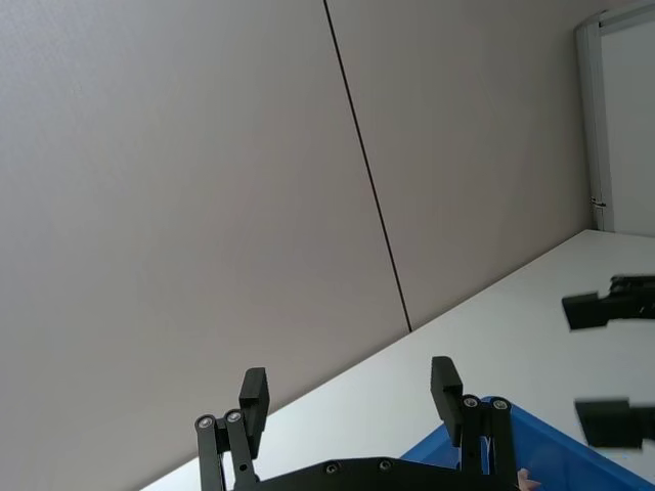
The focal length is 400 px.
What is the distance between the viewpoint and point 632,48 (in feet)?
1.935

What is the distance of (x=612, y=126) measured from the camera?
652mm

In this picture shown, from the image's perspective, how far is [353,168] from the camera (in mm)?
530

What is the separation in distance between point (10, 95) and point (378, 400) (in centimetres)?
49.6

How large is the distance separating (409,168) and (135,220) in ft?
1.176

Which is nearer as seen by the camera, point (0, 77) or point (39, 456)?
point (0, 77)

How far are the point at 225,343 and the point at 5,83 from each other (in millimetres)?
341

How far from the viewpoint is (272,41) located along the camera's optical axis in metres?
0.460

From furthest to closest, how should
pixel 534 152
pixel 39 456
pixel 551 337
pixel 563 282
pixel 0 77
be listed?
1. pixel 534 152
2. pixel 563 282
3. pixel 551 337
4. pixel 39 456
5. pixel 0 77

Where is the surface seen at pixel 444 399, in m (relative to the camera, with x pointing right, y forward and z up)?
(0.046, 0.162, -0.064)

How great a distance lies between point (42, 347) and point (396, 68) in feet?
1.722

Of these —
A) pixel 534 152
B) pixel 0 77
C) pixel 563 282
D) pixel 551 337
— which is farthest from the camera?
pixel 534 152

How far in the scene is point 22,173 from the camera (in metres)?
0.376

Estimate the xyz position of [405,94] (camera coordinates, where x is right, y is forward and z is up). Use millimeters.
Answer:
(104, 547, 197)

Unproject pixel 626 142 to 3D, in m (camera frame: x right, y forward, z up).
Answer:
(0.478, 0.642, 0.156)

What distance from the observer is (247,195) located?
0.474m

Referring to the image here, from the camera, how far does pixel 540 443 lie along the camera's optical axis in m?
0.311

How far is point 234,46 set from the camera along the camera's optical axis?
44.3 cm

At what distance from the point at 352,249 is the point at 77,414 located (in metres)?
0.370

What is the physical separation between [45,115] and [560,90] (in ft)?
2.401

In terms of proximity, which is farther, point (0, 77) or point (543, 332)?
point (543, 332)

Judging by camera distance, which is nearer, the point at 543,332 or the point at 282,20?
the point at 282,20

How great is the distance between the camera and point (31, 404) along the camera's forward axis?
409 millimetres
